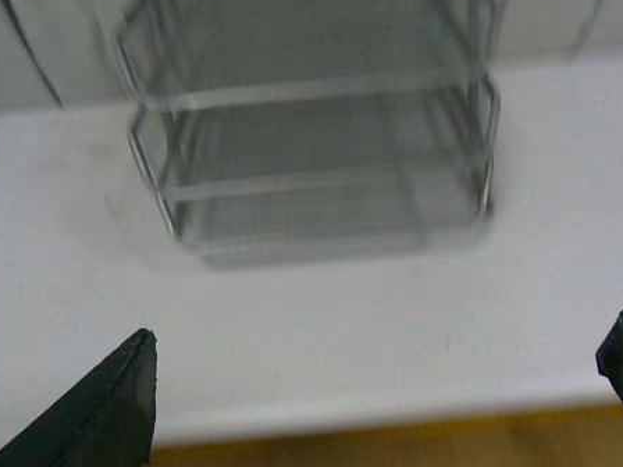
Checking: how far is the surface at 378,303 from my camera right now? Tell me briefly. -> Seen from the camera, the surface at 378,303 lies at a depth of 0.461 metres.
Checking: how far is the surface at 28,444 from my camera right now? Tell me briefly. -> Seen from the camera, the surface at 28,444 lies at a depth of 0.073 metres.
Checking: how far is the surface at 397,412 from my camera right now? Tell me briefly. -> Seen from the camera, the surface at 397,412 lies at a depth of 0.380 metres.
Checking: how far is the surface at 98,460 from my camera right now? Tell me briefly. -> Seen from the camera, the surface at 98,460 lies at a depth of 0.079 metres.
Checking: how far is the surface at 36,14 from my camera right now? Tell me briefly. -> Seen from the camera, the surface at 36,14 lies at a depth of 0.627 metres.
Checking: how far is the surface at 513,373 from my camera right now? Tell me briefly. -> Seen from the camera, the surface at 513,373 lies at a depth of 0.396 metres.
